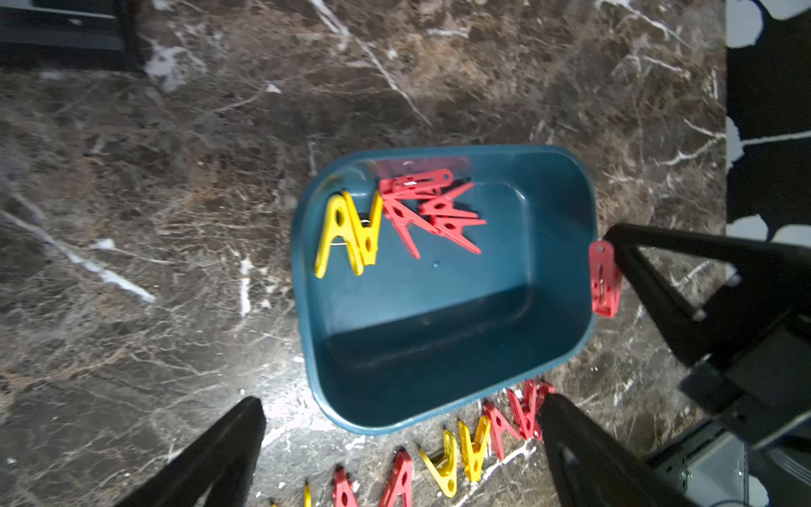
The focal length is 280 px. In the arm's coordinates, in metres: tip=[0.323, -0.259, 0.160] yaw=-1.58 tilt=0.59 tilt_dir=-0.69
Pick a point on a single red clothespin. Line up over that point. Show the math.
Single red clothespin: at (606, 280)
Going straight down, the gripper lands at: (329, 311)
Gap right in the image ≈ 0.166 m
Gap up in the image ≈ 0.027 m
Image right, in the arm's axes = (cos(yaw), sin(yaw)) = (cos(-1.58), sin(-1.58)) = (-0.009, -1.000)
Image up, in the arm's axes = (-sin(yaw), cos(yaw)) = (1.000, -0.009)
Move = gap right × image right + gap up × image up = 0.166 × (-0.009, -1.000) + 0.027 × (1.000, -0.009) = (0.026, -0.166) m
Target = tip + move = (0.323, -0.259) + (0.026, -0.166) = (0.349, -0.425) m
Length of the move = √(0.026² + (-0.166)²) = 0.168 m
Lined up to begin with (within 0.02 m)? 0.168 ≥ 0.02, so no
